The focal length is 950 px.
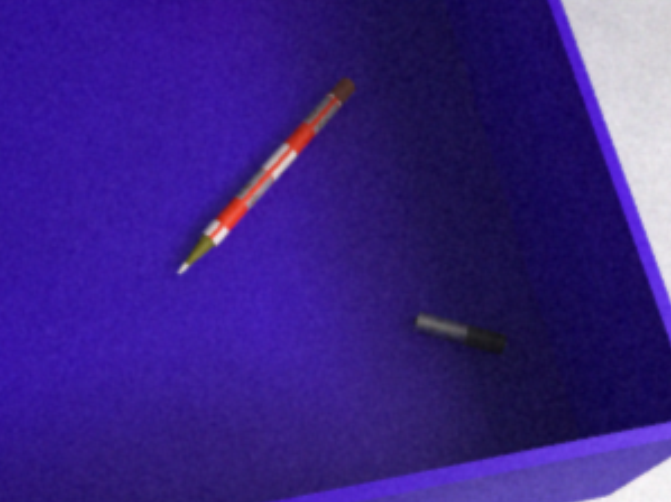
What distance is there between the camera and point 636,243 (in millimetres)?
362

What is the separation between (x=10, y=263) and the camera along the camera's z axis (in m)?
0.471

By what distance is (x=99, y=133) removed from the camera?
1.660 ft

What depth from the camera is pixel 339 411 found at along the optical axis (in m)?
0.447

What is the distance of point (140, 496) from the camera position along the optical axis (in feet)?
1.391

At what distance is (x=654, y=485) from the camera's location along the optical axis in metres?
0.443

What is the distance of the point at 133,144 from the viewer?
1.654 ft

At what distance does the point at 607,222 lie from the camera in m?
0.384

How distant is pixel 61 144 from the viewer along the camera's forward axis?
1.646 feet
